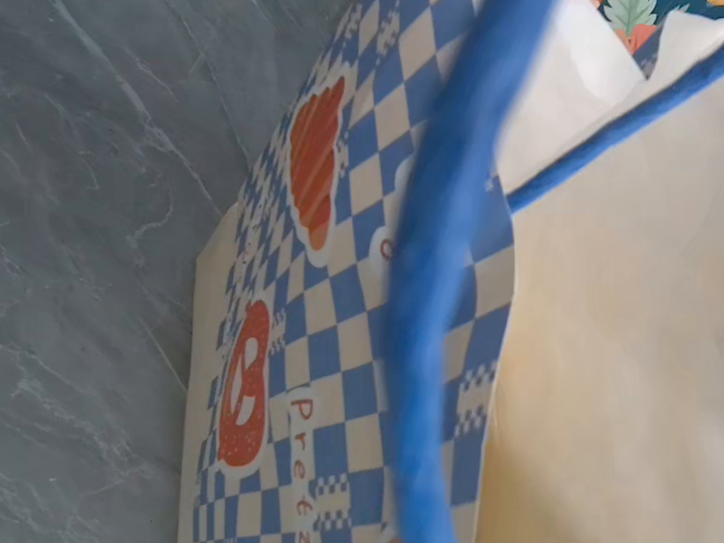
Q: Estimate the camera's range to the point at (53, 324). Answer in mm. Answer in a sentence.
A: From the viewpoint of this photo, the point at (53, 324) is 342 millimetres away.
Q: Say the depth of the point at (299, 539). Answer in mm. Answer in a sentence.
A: Looking through the camera, the point at (299, 539) is about 143 millimetres away.
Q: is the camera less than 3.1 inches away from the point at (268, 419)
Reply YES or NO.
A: NO.
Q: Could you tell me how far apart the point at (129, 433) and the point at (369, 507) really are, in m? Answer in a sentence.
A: Measured in 3D, the distance from the point at (129, 433) to the point at (369, 507) is 0.254 metres.
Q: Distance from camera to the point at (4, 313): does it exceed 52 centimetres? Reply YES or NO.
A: NO.
